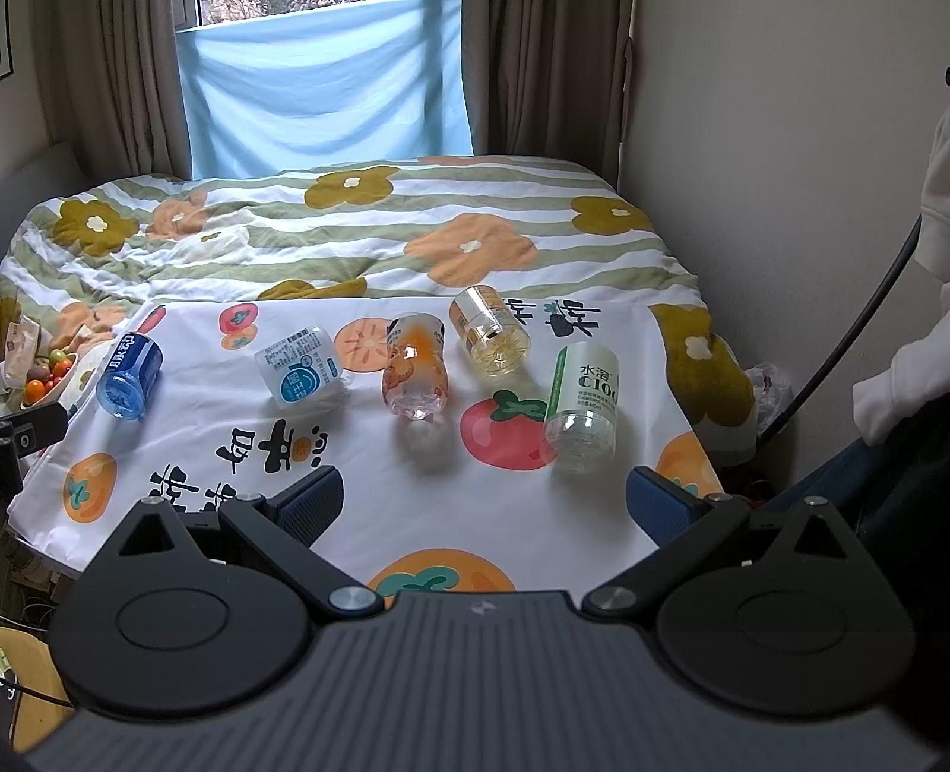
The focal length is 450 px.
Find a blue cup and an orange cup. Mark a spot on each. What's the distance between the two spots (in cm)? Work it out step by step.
Blue cup: pixel (128, 375), depth ~ 37.1 cm
Orange cup: pixel (415, 367), depth ~ 37.9 cm
Offset across the image ~ 32.8 cm
Depth offset = 37.9 - 37.1 = 0.8 cm
Distance = sqrt(offset across the image**2 + depth offset**2) = sqrt(32.8**2 + 0.8**2) = 32.8 cm
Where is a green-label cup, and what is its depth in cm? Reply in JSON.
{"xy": [585, 402], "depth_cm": 35.3}
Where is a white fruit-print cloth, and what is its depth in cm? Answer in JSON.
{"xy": [415, 494], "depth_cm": 35.9}
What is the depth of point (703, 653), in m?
0.04
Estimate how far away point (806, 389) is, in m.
0.52
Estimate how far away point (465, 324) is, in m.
0.44
